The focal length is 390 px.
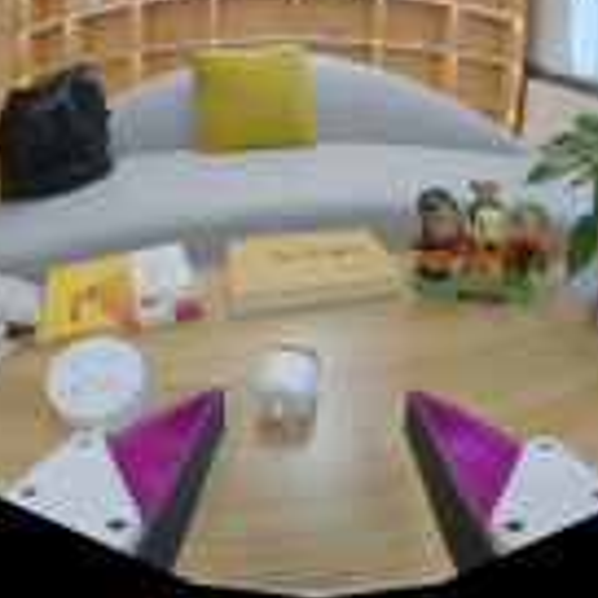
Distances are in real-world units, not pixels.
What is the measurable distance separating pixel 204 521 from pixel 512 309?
408 millimetres

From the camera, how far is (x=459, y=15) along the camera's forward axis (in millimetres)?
1994

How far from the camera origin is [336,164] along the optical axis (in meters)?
1.047

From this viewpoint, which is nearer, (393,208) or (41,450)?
(41,450)

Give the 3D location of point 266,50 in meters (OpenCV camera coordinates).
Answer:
(-0.122, -0.830, 1.101)

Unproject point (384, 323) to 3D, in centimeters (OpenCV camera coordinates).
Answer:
(9.4, 2.8, 41.7)

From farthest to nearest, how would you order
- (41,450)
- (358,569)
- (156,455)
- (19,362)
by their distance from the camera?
(19,362) → (41,450) → (358,569) → (156,455)

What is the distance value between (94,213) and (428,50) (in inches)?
100.32

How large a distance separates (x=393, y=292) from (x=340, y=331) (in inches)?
3.95

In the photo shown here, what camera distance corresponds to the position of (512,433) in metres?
0.288

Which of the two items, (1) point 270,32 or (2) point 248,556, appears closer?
(2) point 248,556

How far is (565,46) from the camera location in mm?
1825

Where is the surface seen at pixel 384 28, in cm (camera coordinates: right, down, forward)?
(60.0, -190.5, 219.4)

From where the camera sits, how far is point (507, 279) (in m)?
0.453

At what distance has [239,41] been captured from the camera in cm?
214.0

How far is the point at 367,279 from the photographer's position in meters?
0.446

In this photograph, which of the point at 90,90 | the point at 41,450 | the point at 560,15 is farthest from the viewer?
the point at 560,15

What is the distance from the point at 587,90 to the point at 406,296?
8.325 feet

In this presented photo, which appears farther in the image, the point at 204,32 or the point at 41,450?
the point at 204,32

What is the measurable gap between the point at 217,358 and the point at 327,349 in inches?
4.31

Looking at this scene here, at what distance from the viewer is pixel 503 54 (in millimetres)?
2267

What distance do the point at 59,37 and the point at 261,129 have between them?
96.41 inches

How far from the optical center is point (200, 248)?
32.31 inches
